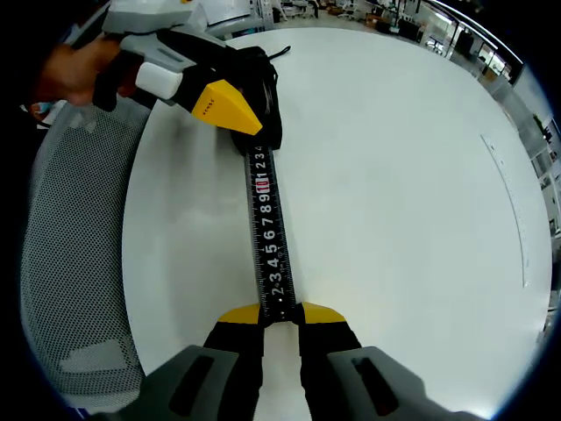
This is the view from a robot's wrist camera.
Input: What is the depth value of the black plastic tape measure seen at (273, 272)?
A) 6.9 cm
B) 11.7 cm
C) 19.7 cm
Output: B
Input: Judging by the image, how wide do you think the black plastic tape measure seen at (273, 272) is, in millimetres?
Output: 21 mm
